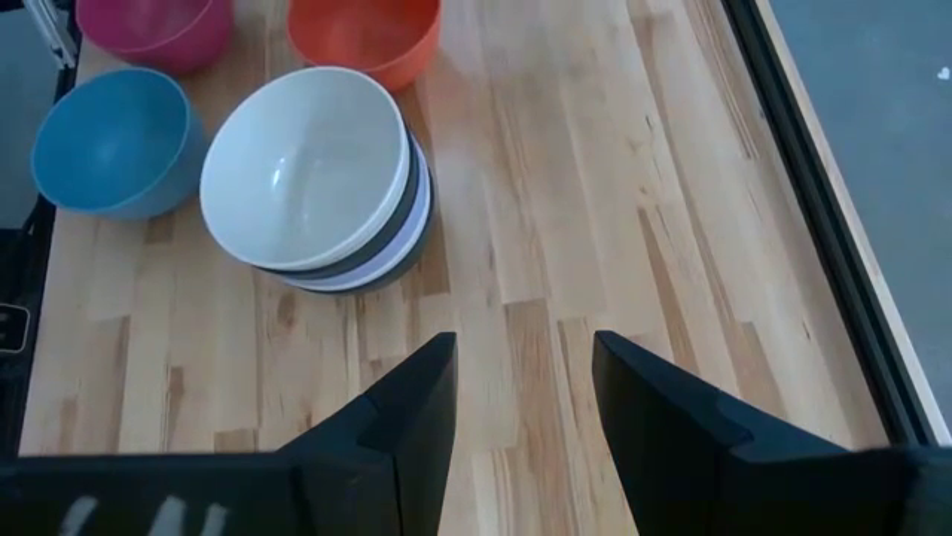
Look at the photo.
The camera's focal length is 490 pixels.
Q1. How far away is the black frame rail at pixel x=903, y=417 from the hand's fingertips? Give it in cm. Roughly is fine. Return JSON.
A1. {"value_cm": 41}

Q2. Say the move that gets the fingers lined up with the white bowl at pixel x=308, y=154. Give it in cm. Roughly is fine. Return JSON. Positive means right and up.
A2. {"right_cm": -16, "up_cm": 0}

